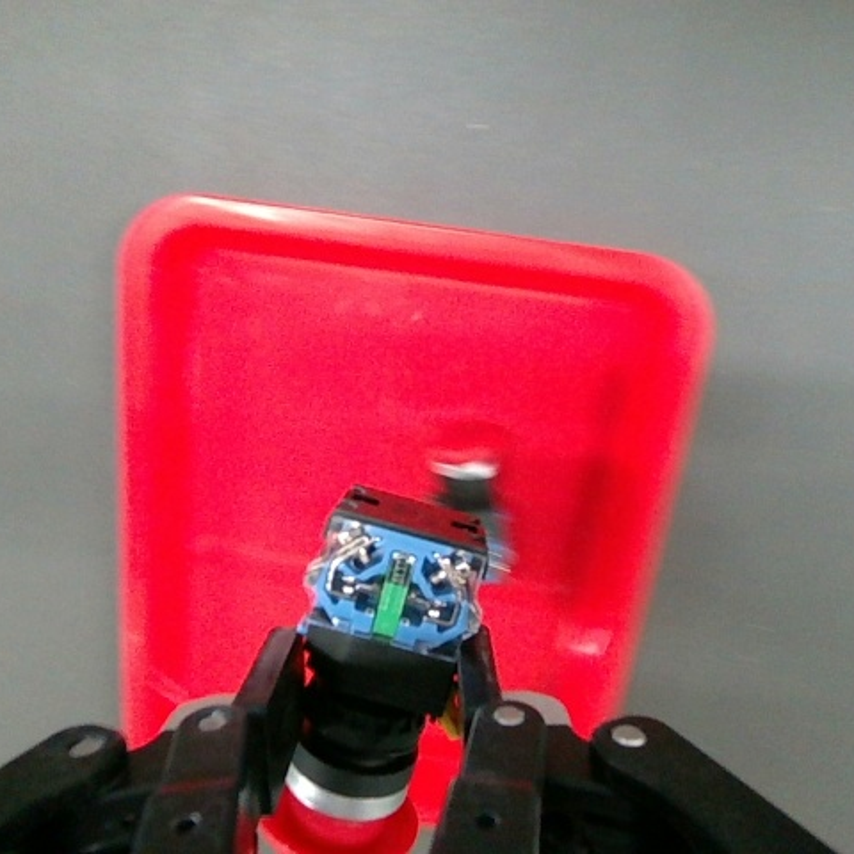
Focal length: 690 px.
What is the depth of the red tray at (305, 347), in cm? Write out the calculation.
True size ≈ 27.2 cm
Opposite edges: (121, 470), (680, 466)
Apparent size = √((680 - 121)² + (470 - 466)²) = 559 px
Distance = focal length × true size / apparent size = 690 × 27.2 / 559 = 33.6 cm
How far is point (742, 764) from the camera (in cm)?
41.0
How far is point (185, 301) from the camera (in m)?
0.33
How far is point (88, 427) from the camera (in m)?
0.36
